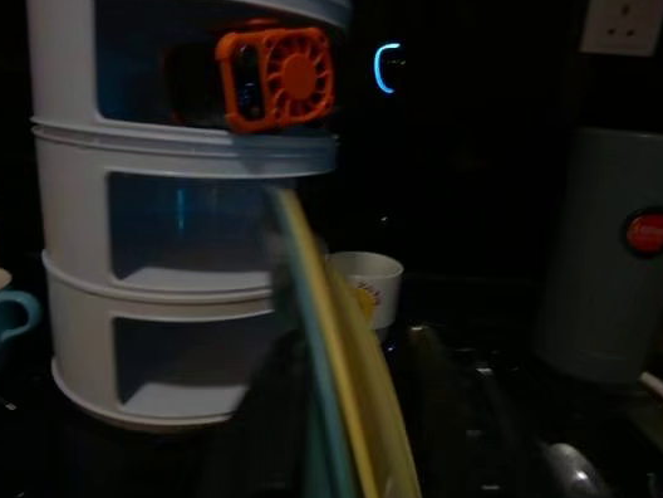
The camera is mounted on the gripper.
lens-to-surface at (271, 137) distance: 35.2cm
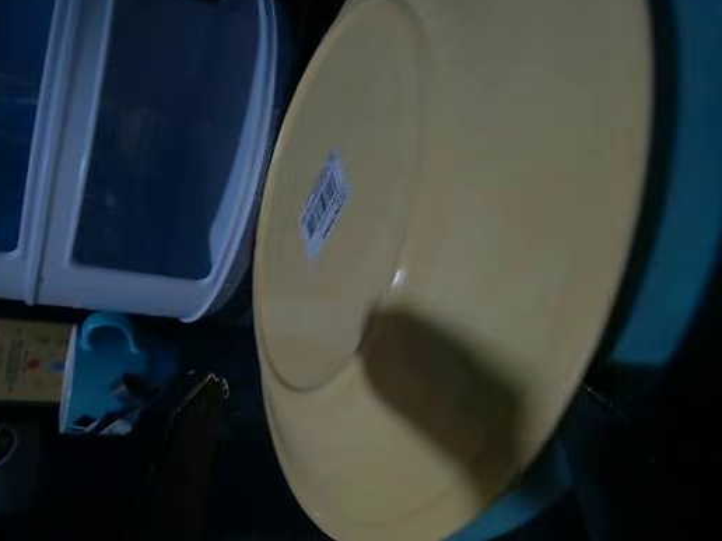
lens-to-surface at (508, 407) distance: 10.1cm
